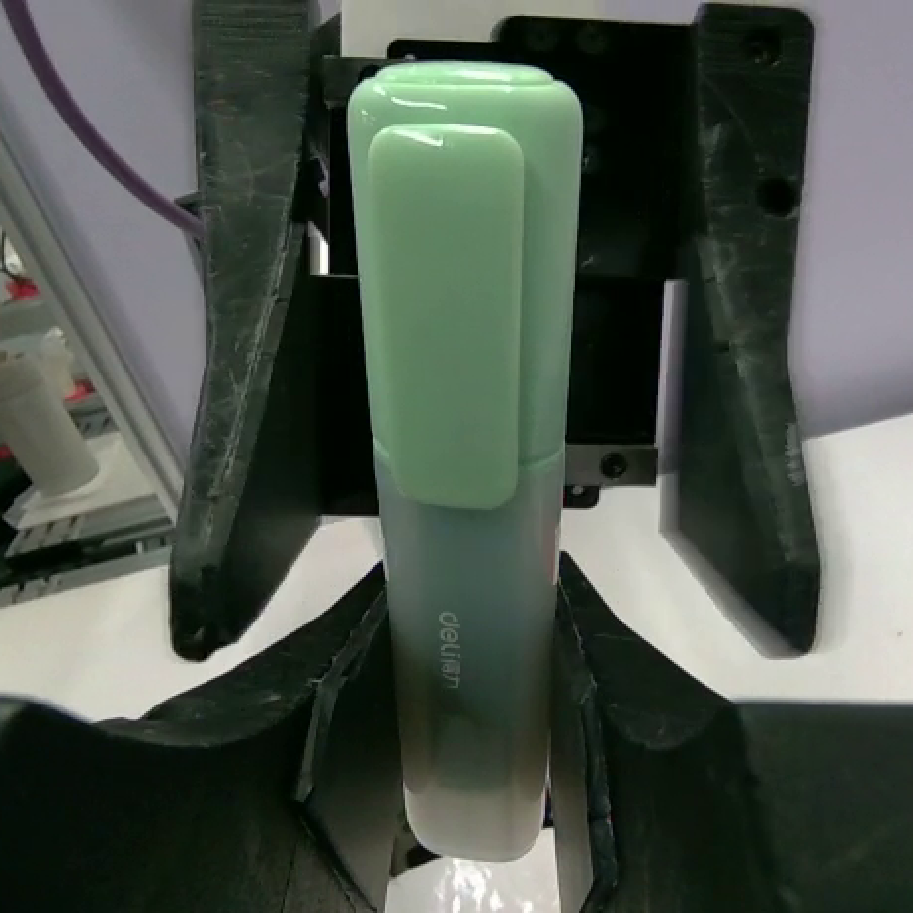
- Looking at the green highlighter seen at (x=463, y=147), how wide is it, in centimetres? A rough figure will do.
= 2
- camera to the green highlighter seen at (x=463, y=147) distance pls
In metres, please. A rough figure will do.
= 0.08
